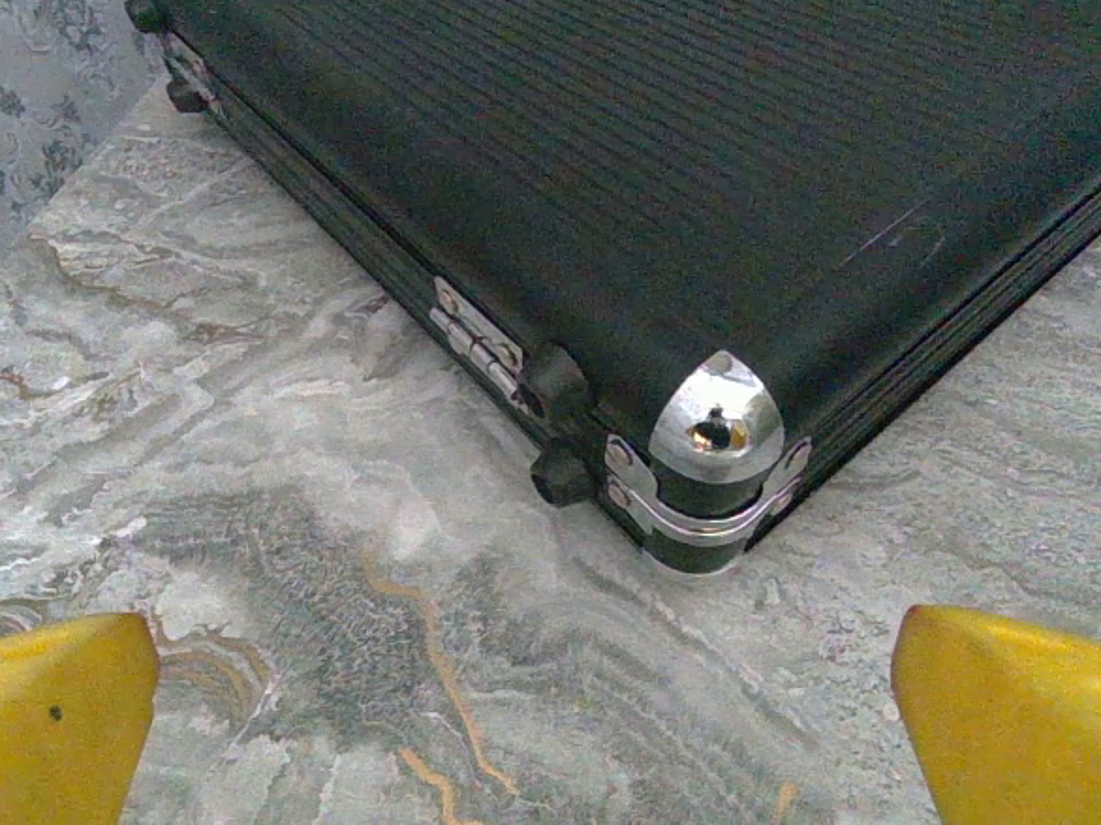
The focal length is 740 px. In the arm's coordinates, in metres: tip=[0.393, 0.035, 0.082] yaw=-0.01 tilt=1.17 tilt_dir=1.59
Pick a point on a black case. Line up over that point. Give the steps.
Black case: pixel (707, 185)
Going straight down, the gripper lands at: (544, 778)
Gap right in the picture ≈ 0.039 m
Gap up in the picture ≈ 0.091 m
Picture right, in the arm's axes = (cos(yaw), sin(yaw)) = (cos(-0.01), sin(-0.01)) = (1.000, -0.010)
Picture up, in the arm's axes = (-sin(yaw), cos(yaw)) = (0.010, 1.000)
Move = gap right * picture right + gap up * picture up = 0.039 * (1.000, -0.010) + 0.091 * (0.010, 1.000) = (0.040, 0.091) m
Target = tip + move = (0.393, 0.035) + (0.040, 0.091) = (0.433, 0.126) m
Length of the move = sqrt(0.040^2 + 0.091^2) = 0.099 m
Lined up before the move (within 0.02 m)? 0.099 >= 0.02, so no
